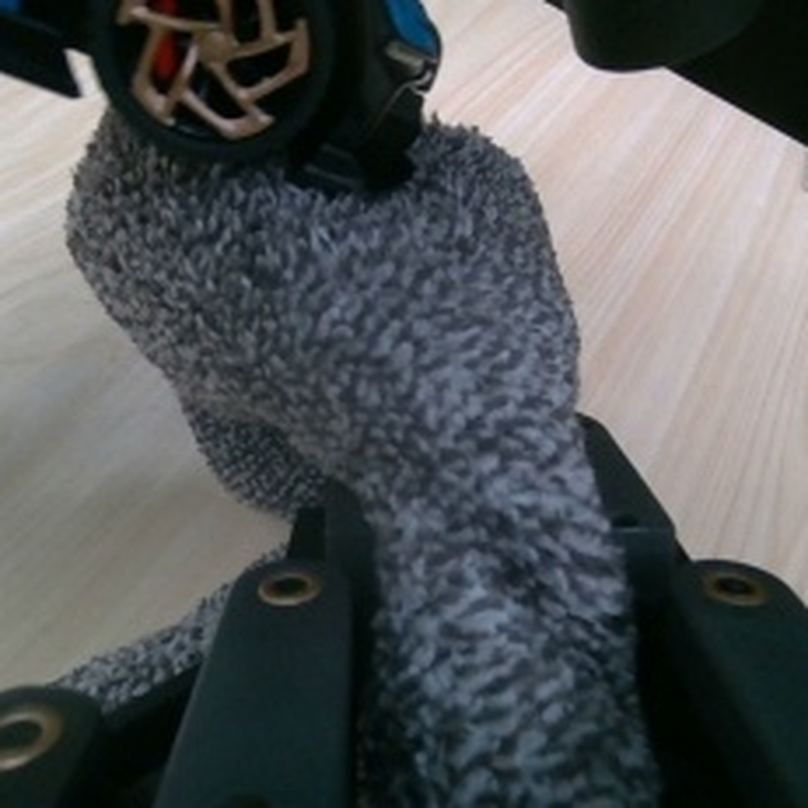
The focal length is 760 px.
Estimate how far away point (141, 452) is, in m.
0.16
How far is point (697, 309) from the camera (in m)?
0.25
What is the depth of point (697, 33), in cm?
9.2
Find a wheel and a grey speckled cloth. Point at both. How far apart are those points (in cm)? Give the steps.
Wheel: at (211, 64), depth ≈ 6.7 cm
Grey speckled cloth: at (351, 323), depth ≈ 8.0 cm
Difference in the image plane ≈ 2.4 cm
Depth difference = 8.0 − 6.7 = 1.3 cm
Distance = √(difference in the image plane² + depth difference²) = √(2.4² + 1.3²) = 2.7 cm
